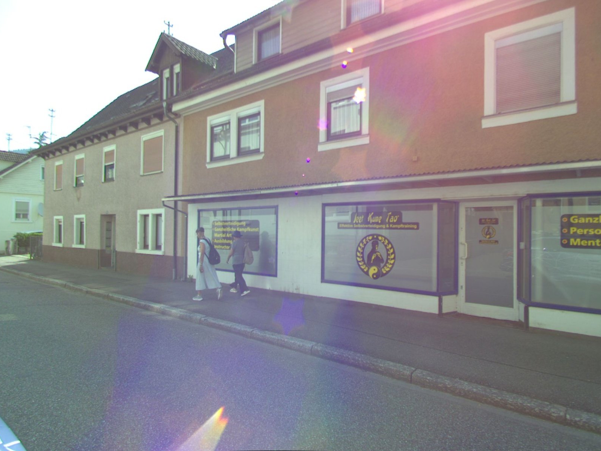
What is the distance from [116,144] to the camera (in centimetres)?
1431

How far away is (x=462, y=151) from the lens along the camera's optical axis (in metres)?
6.66

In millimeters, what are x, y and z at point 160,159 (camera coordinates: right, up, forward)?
(-4727, 2161, 12425)

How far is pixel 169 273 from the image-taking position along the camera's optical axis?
1189 cm

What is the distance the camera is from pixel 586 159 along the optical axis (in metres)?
5.64

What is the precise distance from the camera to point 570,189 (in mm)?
5761

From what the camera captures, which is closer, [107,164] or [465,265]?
[465,265]

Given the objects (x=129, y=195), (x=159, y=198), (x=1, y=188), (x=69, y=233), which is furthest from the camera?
(x=1, y=188)

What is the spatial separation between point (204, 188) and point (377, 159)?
551 cm

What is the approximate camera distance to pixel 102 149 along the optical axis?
15004 mm

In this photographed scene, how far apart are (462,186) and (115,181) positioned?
41.0 ft

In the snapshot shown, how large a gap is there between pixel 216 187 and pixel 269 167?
207 cm

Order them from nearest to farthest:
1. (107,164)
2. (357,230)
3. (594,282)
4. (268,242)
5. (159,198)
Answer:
(594,282)
(357,230)
(268,242)
(159,198)
(107,164)

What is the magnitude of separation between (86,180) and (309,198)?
12.0 m

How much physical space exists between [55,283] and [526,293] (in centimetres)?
1309

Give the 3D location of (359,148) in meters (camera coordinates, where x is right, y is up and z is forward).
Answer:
(1.20, 1.55, 7.82)

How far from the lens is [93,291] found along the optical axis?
10.1 metres

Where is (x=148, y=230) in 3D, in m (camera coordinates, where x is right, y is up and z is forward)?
(-5.48, -0.17, 13.25)

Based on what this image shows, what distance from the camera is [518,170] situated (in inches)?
212

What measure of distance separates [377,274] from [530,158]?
3.20 m

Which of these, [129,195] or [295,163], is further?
[129,195]

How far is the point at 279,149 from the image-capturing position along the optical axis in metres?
9.16

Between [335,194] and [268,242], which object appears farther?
[268,242]
